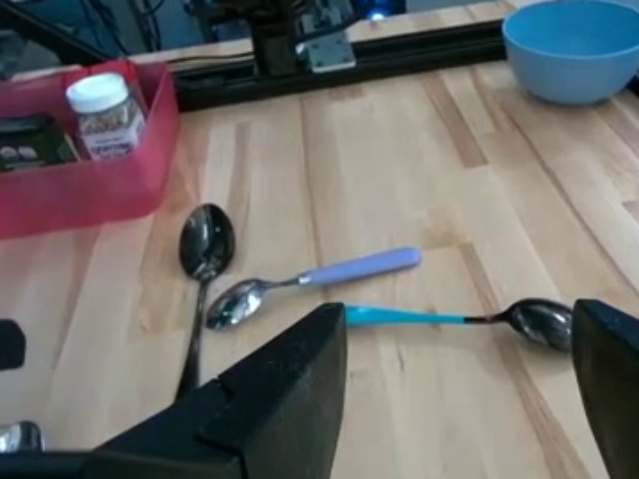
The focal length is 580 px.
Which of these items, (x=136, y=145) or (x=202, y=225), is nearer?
(x=202, y=225)

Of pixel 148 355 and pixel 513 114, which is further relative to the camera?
pixel 513 114

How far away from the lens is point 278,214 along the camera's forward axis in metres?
0.52

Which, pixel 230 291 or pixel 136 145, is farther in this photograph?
pixel 136 145

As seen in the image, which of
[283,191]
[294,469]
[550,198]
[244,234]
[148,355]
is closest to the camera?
[294,469]

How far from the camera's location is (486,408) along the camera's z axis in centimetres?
33.7

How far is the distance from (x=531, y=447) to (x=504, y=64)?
0.48 meters

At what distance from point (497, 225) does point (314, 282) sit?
154 millimetres

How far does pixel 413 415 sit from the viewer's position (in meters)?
0.34

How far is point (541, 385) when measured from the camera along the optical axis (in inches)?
13.37

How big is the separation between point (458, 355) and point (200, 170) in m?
0.33

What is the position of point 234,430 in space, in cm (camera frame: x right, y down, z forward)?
(-0.9, 2.0, 6.4)

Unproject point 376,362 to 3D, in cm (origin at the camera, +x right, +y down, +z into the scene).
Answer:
(3.8, 8.0, 37.8)

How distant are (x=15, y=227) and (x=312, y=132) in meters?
0.28

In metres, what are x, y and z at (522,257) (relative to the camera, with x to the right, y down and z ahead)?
(0.153, 0.013, 0.423)

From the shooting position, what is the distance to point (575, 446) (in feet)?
1.01

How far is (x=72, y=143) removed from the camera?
0.61 m

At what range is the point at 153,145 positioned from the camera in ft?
1.81

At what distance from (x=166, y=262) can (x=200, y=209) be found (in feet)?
0.17

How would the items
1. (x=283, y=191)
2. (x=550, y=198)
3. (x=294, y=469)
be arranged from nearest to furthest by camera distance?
(x=294, y=469)
(x=550, y=198)
(x=283, y=191)

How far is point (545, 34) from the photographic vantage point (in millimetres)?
601

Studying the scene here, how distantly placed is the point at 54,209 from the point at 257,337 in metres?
0.23

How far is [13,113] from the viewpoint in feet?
2.15
